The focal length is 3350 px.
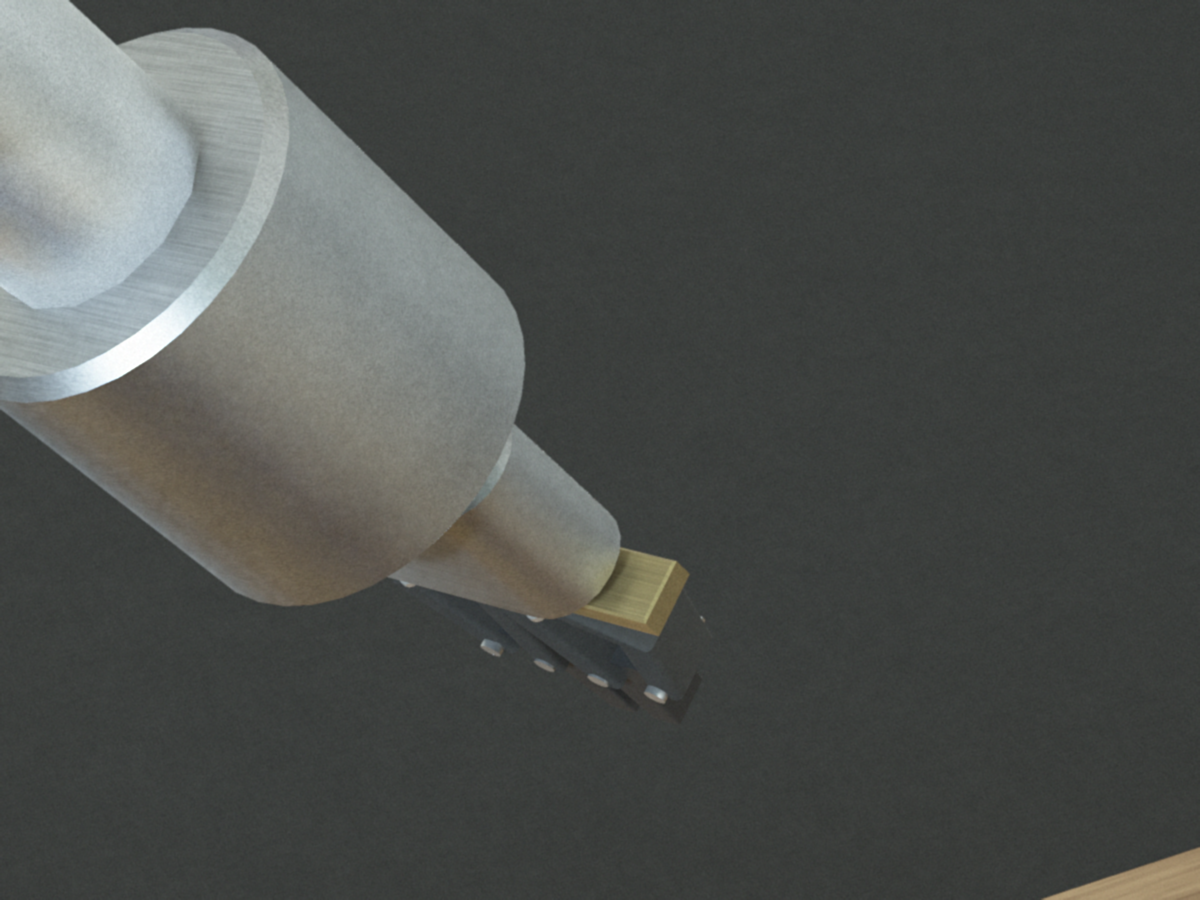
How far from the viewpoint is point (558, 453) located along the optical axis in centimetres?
304.7

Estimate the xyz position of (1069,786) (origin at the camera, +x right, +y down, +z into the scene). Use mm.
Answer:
(363, 260, 2586)

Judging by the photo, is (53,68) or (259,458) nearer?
(53,68)

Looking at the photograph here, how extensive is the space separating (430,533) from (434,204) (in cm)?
293.6

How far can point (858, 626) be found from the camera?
278.8 centimetres

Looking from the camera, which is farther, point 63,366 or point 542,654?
point 542,654

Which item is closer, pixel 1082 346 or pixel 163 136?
pixel 163 136

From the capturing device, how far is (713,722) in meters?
2.671

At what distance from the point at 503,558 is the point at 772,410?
250.9 cm

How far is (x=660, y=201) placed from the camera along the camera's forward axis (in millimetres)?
3497

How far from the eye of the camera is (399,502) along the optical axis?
57.6cm

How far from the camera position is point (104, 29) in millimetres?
3930

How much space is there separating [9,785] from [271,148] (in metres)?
2.139

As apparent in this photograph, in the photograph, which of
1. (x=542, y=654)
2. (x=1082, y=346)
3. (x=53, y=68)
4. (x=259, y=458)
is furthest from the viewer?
(x=1082, y=346)

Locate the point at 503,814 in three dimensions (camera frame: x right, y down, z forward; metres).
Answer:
(-0.074, 0.280, 2.571)

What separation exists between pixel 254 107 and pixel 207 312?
37 mm

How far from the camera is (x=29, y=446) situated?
121.25 inches

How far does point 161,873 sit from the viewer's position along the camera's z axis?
2.516 metres

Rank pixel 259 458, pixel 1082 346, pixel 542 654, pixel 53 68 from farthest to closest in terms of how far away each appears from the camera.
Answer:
pixel 1082 346
pixel 542 654
pixel 259 458
pixel 53 68

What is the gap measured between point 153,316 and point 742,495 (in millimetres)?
2450

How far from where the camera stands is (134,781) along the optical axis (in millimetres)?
2619

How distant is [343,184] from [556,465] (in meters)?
0.081

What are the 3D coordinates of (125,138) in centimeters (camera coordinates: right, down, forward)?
(-7.6, -5.0, 53.3)
